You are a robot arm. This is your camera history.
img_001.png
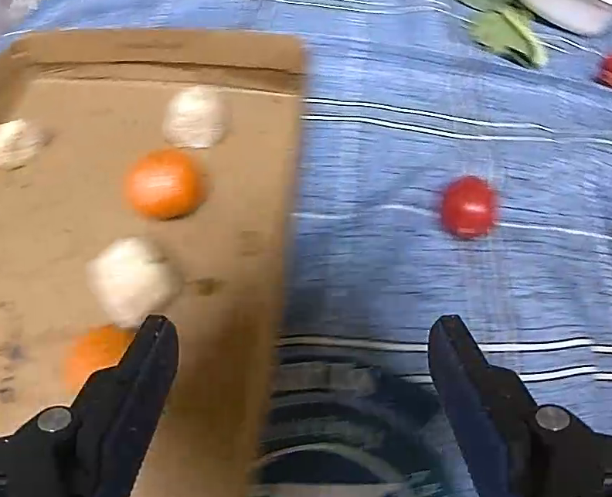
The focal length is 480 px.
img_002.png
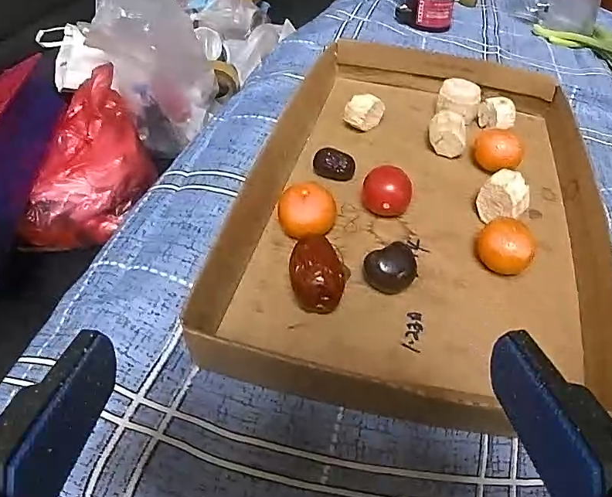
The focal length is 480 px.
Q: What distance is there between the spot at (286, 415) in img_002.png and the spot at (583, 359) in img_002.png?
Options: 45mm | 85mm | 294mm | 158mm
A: 158mm
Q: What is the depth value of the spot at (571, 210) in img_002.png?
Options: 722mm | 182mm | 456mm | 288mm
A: 288mm
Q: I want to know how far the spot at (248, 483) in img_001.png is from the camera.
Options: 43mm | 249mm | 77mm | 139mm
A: 139mm
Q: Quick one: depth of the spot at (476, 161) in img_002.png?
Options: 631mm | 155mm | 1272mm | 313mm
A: 313mm
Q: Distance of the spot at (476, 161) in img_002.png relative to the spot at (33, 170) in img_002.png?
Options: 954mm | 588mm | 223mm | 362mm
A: 588mm
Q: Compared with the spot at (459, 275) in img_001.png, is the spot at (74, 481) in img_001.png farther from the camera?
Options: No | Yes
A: No
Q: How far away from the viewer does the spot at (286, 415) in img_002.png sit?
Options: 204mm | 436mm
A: 204mm
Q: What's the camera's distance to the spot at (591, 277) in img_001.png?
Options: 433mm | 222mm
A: 222mm
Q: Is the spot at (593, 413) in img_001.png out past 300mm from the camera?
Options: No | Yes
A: No
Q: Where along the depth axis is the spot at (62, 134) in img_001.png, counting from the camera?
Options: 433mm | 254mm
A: 254mm
